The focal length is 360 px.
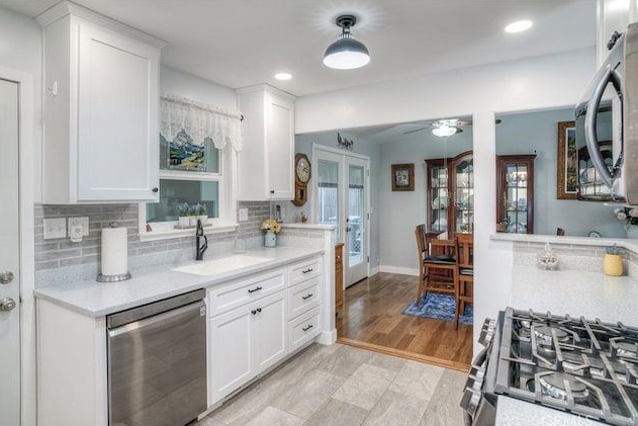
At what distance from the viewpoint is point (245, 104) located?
3326 mm

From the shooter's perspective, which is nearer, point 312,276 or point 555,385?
point 555,385

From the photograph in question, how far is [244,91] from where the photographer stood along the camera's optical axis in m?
3.30

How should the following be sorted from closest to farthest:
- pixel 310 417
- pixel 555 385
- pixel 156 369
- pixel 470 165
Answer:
pixel 555 385
pixel 156 369
pixel 310 417
pixel 470 165

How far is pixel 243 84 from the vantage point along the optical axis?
10.5ft

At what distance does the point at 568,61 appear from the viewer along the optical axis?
251cm

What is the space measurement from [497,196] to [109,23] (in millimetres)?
4760

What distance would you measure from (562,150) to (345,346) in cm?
384

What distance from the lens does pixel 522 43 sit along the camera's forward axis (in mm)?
2398

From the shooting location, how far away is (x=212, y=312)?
2208 mm

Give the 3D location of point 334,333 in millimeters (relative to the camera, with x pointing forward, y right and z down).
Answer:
(3426, 145, 1153)

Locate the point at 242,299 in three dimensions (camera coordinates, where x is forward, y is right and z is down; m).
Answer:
(2.43, -0.52, 0.58)

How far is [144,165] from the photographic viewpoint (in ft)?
7.20

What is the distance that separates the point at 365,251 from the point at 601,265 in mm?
3761

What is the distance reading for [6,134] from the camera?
1897 mm

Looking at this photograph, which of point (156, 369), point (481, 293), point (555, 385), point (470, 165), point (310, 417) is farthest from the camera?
point (470, 165)

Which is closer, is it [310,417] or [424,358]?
[310,417]

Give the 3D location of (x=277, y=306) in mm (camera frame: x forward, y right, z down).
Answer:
(2769, -321, 720)

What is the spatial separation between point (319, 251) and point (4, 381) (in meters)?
2.24

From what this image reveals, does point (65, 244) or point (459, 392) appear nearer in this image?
point (65, 244)

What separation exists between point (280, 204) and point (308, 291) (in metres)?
1.08

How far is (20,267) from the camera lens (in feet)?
6.29

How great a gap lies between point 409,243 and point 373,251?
0.64 metres
